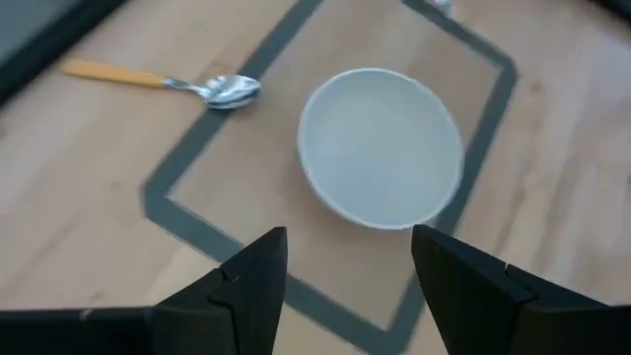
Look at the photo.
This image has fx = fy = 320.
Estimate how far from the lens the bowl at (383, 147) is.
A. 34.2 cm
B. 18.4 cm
A
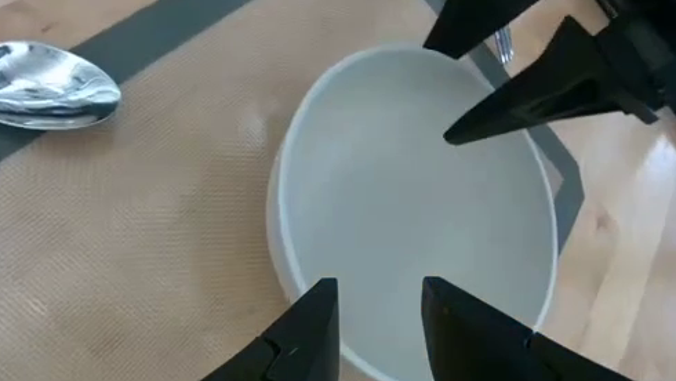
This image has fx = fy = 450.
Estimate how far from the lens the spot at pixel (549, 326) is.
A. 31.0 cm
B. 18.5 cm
A
